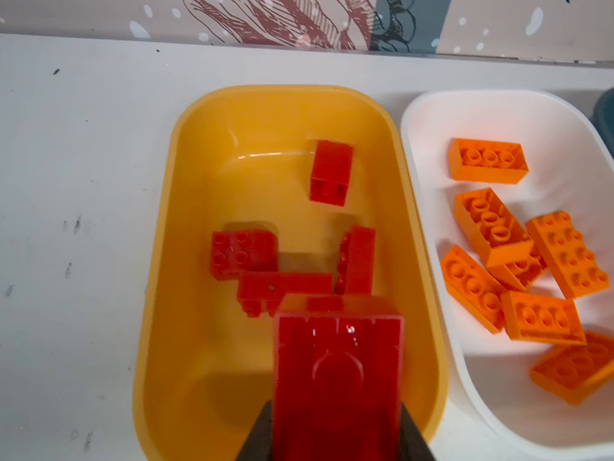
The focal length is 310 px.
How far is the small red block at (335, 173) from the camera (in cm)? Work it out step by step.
Physical span ≈ 3.1 cm
Endpoints: (312, 169), (350, 176)
Span in pixels = √((350 − 312)² + (176 − 169)²) = 39 px
Distance from the camera = focal length × physical span / span in pixels = 310 × 3.1 / 39 = 24.6 cm
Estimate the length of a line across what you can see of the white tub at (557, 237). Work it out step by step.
Physical span ≈ 24.7 cm
Endpoints: (530, 91), (599, 456)
Span in pixels = √((599 − 530)² + (456 − 91)²) = 371 px
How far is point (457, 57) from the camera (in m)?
0.401
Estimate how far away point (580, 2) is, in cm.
36.1
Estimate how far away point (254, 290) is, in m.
0.207
